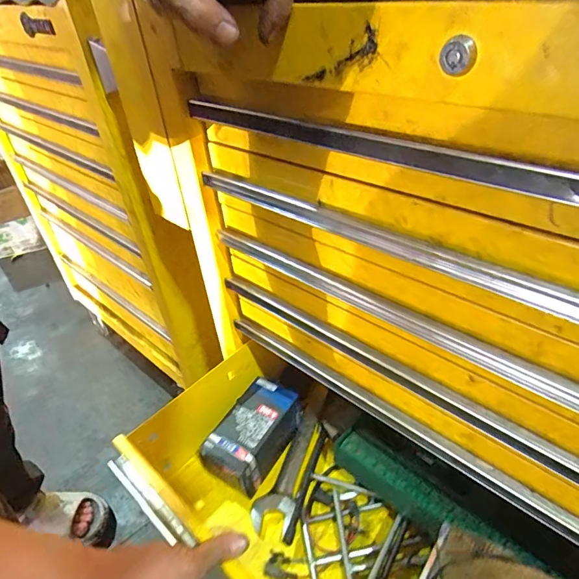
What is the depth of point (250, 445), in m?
0.611
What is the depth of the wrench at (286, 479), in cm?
64.0
